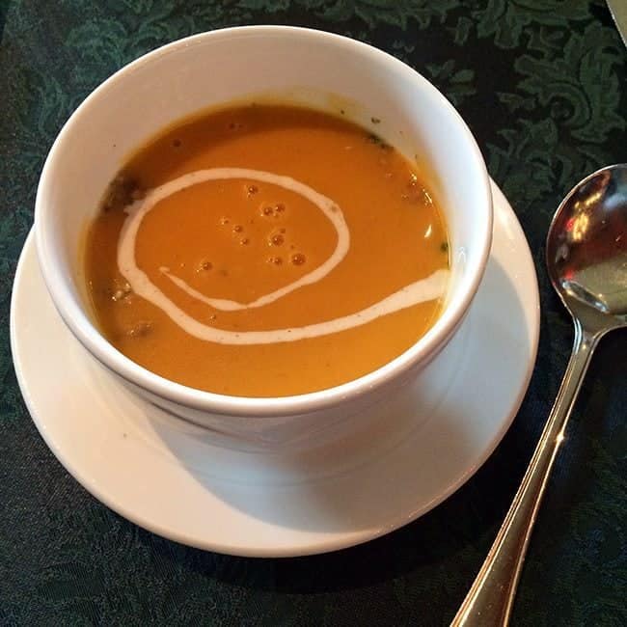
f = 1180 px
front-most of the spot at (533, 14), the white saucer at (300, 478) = The white saucer at (300, 478)
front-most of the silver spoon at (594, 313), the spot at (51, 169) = The spot at (51, 169)
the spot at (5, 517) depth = 32.7 centimeters
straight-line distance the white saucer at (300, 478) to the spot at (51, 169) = 10.3 centimeters
